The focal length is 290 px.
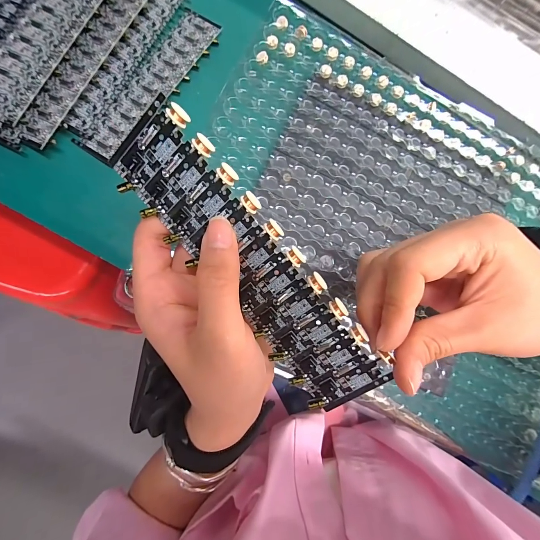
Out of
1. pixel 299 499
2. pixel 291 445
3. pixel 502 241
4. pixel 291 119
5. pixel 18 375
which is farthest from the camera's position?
pixel 18 375

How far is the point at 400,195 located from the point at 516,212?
127mm

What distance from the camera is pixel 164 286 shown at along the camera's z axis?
0.141 meters

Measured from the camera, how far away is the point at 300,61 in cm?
26.4

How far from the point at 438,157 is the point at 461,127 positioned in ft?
0.137

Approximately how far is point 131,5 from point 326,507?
0.423 m

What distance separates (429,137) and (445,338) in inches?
8.96

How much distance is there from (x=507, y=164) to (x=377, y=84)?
15.2cm

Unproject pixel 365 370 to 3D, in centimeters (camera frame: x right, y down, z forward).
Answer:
(4.7, 4.9, 14.2)

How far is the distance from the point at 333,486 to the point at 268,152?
0.269 metres

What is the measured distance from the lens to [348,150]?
264mm

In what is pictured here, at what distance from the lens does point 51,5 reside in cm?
23.3

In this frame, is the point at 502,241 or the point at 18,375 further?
the point at 18,375

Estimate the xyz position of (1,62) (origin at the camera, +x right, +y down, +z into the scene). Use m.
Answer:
(-0.206, -0.159, 0.223)

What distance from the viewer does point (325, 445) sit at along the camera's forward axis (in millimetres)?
287

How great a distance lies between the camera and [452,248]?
0.410 ft

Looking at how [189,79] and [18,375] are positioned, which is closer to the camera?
[189,79]

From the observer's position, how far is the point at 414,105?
10.94 inches

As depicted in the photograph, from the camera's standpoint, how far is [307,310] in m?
0.139

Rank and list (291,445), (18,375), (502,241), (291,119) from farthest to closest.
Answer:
1. (18,375)
2. (291,119)
3. (291,445)
4. (502,241)

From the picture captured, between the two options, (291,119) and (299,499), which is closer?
(299,499)

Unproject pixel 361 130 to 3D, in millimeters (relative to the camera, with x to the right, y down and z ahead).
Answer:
(84, -130, 269)

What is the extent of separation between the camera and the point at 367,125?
27.1cm
